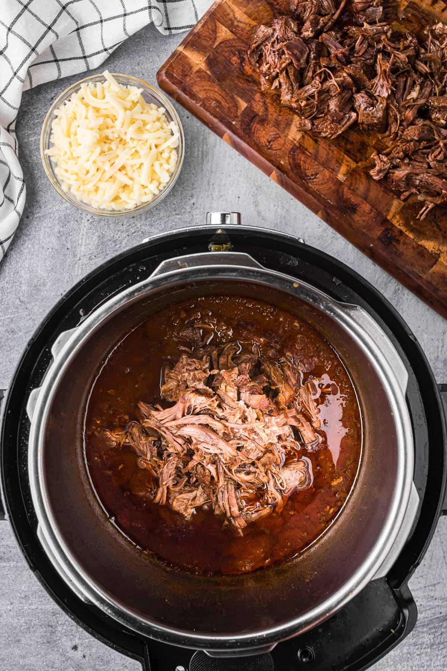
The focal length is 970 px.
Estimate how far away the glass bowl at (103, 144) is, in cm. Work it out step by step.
Opposite edges: (108, 71), (108, 217)
Actual size: about 12.3 cm
Apparent size = 217 - 71 = 146 px
Distance = focal length * actual size / apparent size = 970 * 12.3 / 146 = 81.7 cm
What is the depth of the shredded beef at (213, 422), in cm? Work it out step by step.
Opposite edges: (149, 497), (312, 381)
Actual size: about 15.9 cm
Apparent size = sqrt((312 - 149)^2 + (497 - 381)^2) = 200 px
Distance = focal length * actual size / apparent size = 970 * 15.9 / 200 = 77.1 cm
